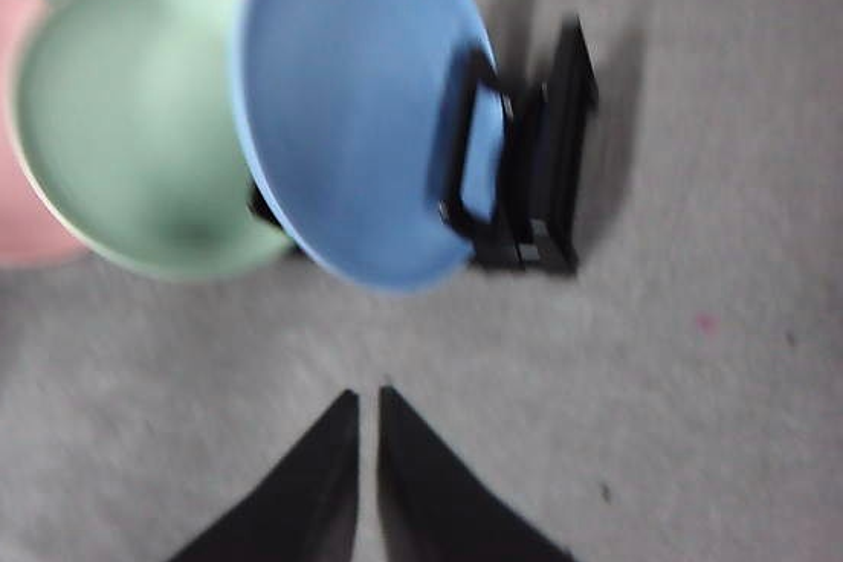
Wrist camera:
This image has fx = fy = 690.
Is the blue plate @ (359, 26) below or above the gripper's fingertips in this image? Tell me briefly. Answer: In the image, the blue plate @ (359, 26) is above the gripper's fingertips.
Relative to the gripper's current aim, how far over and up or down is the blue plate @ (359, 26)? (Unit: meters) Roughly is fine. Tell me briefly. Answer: Just 0.00 m left and 0.05 m up.
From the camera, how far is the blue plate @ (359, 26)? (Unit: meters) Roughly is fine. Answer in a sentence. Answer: Its depth is about 0.35 m.
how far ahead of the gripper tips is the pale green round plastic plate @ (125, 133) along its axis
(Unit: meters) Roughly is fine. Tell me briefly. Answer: Still 0.31 m.
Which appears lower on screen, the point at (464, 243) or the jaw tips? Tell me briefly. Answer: The jaw tips are lower in the camera image.
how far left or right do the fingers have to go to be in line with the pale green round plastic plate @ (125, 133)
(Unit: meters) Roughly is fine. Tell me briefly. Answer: From here, 0.14 m left.
